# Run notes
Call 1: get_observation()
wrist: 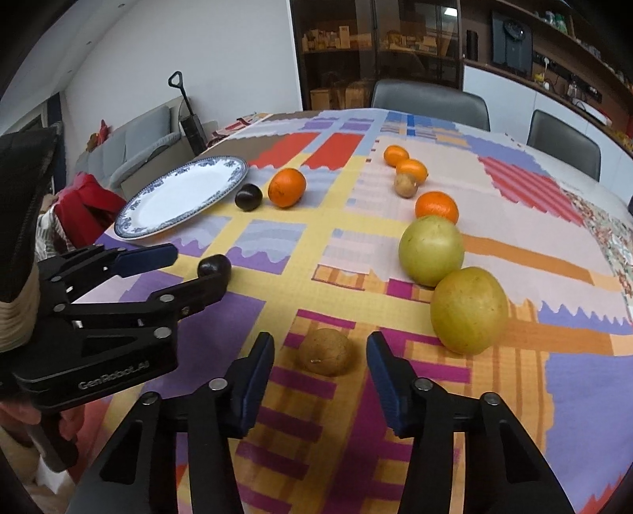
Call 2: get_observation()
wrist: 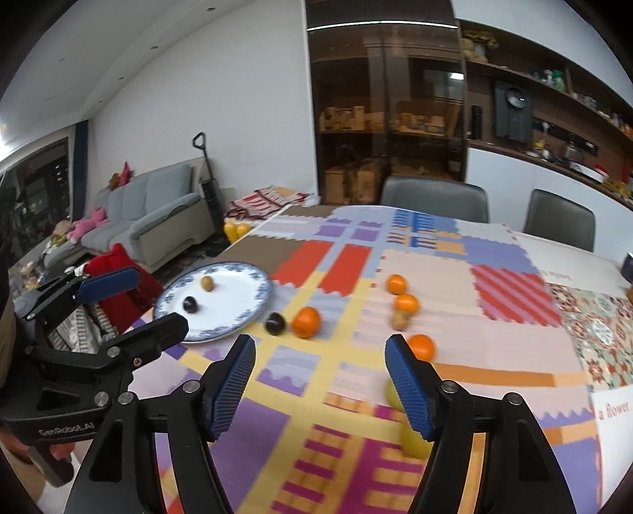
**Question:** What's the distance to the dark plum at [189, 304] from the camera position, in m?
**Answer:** 0.352 m

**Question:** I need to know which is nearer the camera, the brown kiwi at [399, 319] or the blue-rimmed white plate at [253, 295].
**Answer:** the brown kiwi

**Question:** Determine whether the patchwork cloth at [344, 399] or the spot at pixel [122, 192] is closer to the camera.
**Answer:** the patchwork cloth at [344, 399]

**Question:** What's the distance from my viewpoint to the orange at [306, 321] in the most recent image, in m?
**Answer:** 0.299 m

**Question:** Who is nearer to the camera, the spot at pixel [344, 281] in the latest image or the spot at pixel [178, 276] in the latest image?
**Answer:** the spot at pixel [344, 281] in the latest image

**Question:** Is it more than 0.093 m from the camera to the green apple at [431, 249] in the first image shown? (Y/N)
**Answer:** Y

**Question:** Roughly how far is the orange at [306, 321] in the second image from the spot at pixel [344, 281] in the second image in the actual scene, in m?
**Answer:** 0.144 m

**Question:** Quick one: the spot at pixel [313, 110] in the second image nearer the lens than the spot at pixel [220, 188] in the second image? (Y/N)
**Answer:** Y

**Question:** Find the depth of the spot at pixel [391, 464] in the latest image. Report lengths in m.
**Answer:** 0.168 m

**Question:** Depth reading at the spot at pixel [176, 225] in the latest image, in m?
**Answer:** 1.750 m

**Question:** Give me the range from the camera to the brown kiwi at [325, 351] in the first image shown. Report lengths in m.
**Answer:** 0.119 m

